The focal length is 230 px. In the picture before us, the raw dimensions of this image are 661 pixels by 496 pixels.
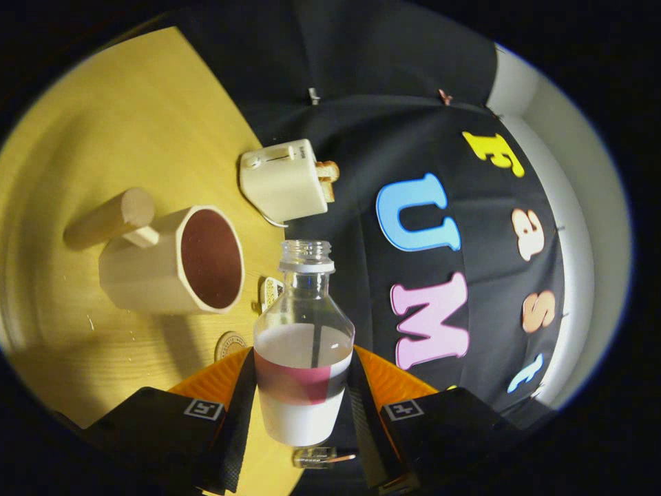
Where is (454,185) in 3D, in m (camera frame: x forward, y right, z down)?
(0.797, 0.512, -0.295)

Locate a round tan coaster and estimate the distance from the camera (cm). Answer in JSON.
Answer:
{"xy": [231, 342], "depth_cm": 25.4}

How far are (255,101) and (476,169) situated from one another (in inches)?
43.56

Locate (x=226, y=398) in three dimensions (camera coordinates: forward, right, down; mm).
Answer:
(70, -44, 76)

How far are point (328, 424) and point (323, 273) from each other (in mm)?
125

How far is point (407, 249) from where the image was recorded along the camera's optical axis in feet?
2.454

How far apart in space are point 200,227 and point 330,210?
2.231 feet

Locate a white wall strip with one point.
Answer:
(574, 253)

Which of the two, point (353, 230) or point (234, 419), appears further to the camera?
point (353, 230)

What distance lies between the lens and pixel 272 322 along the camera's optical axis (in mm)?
109

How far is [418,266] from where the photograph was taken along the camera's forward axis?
2.389 feet

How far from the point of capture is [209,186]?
1.128 ft

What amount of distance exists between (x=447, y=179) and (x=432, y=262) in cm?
41.0

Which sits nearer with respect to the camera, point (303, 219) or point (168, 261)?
point (168, 261)

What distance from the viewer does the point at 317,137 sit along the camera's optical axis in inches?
36.24

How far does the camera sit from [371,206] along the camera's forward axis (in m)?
0.801

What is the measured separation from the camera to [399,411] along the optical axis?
61 mm

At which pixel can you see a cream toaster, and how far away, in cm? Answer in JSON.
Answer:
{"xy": [284, 180], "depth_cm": 42.7}

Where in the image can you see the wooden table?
(136, 124)

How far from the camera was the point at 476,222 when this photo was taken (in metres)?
0.750

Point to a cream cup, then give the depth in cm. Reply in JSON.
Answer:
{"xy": [150, 275], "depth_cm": 10.0}

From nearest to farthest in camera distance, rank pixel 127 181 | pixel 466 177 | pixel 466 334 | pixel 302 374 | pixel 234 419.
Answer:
pixel 234 419 → pixel 302 374 → pixel 127 181 → pixel 466 334 → pixel 466 177
